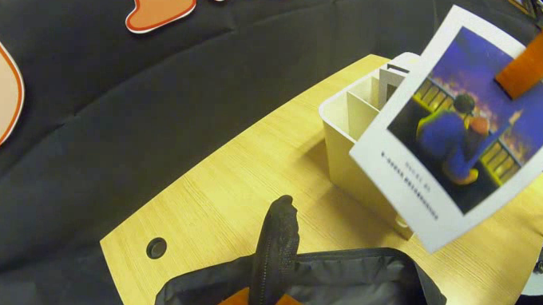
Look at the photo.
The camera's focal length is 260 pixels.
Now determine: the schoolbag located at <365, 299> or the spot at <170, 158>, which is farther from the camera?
The spot at <170, 158> sits farther back.
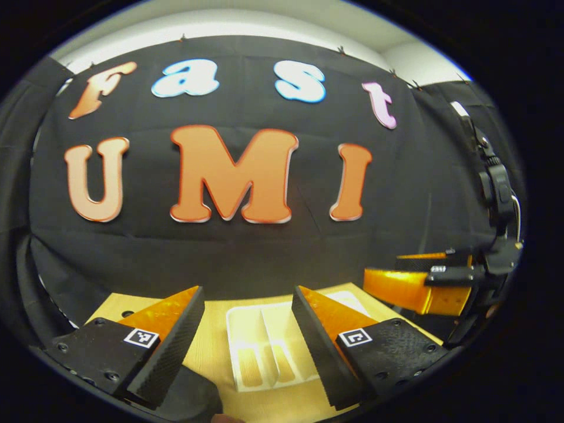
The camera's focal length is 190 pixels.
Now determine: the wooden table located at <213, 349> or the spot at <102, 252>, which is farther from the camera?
The spot at <102, 252> sits farther back.
